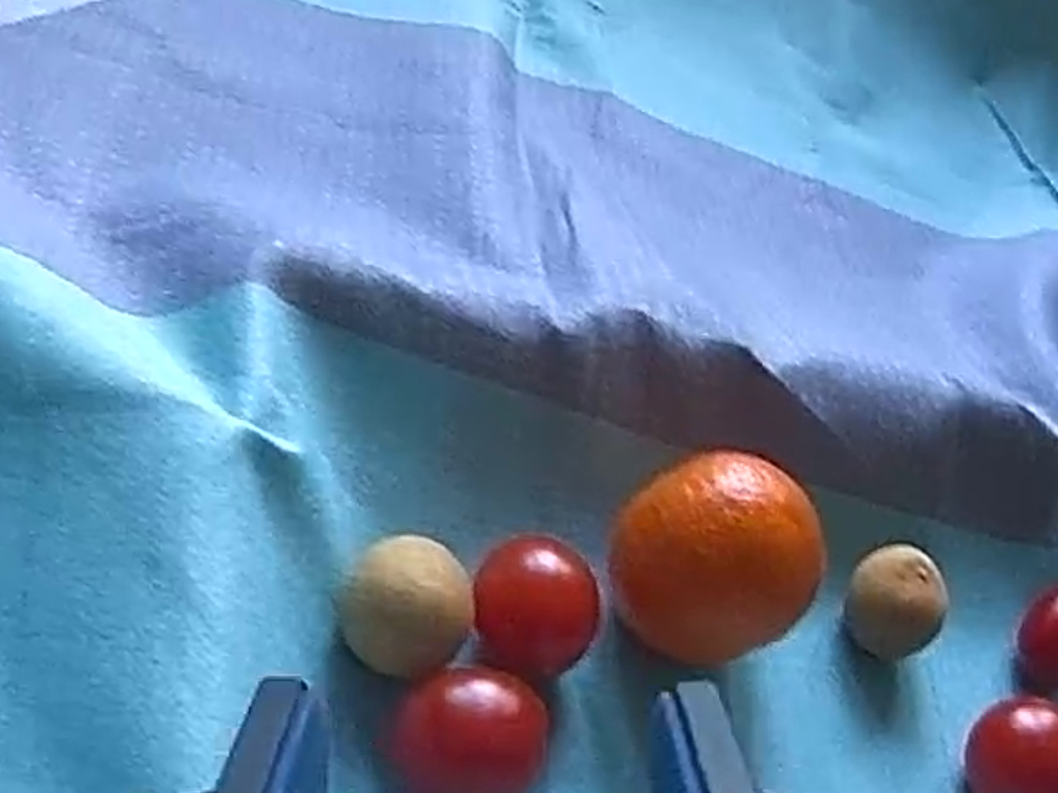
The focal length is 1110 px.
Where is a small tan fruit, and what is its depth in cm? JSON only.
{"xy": [408, 595], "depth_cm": 20.1}
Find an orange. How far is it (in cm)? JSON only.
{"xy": [718, 546], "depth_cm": 21.3}
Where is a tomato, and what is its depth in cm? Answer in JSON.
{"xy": [538, 604], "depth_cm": 21.0}
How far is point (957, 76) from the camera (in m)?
0.48
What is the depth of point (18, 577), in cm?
17.7
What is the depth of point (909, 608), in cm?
24.7
